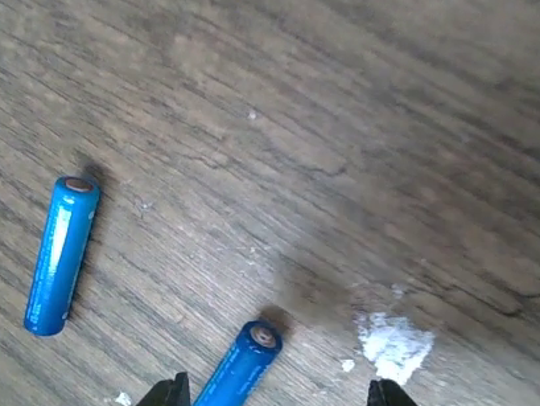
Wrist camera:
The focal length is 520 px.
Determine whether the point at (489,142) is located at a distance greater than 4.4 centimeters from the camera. Yes.
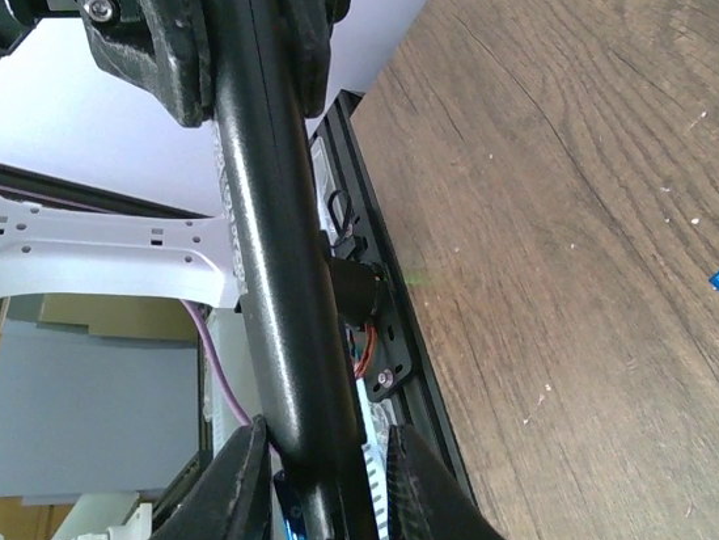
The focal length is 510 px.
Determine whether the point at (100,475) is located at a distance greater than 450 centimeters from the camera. No.
